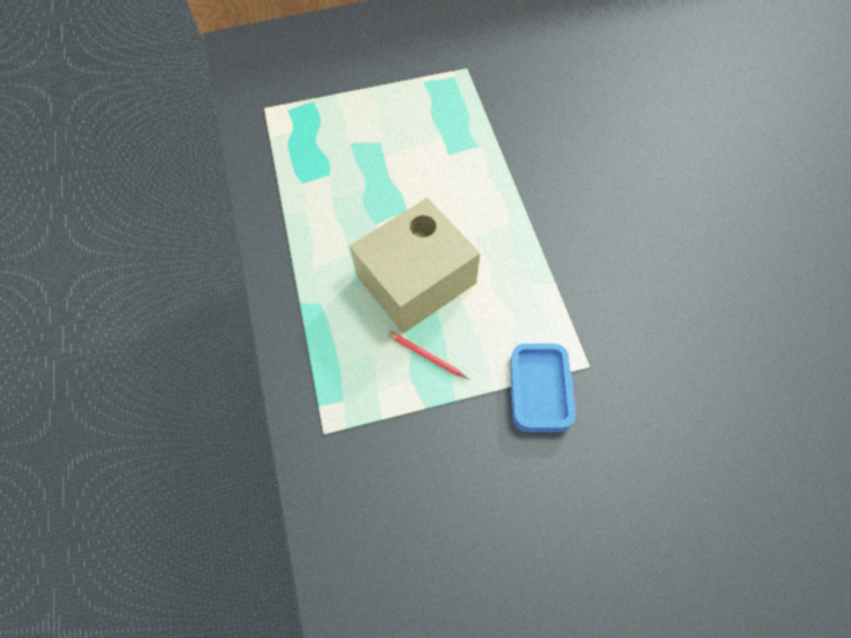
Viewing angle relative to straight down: 26 degrees
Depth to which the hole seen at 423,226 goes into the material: 2.7 centimeters
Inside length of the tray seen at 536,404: 7.0 centimeters
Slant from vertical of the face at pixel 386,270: 90 degrees
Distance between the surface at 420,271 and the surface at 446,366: 9.4 centimeters
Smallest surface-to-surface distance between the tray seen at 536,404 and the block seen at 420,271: 8.2 centimeters
